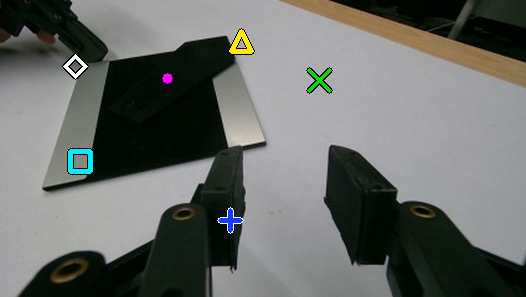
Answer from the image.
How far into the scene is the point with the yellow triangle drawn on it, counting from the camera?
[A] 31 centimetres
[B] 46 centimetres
[A] 31 centimetres
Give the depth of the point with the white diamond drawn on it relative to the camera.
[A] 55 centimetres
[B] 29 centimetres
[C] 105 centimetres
[B] 29 centimetres
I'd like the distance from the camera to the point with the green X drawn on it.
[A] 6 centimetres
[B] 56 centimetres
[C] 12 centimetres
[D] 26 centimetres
[D] 26 centimetres
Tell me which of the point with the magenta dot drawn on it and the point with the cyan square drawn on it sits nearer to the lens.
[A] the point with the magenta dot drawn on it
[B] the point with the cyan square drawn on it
[B] the point with the cyan square drawn on it
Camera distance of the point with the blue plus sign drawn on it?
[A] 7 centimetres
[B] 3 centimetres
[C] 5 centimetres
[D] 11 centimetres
[A] 7 centimetres
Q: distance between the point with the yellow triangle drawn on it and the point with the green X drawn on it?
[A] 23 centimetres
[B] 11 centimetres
[B] 11 centimetres
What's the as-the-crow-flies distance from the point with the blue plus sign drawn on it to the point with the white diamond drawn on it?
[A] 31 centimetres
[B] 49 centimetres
[A] 31 centimetres
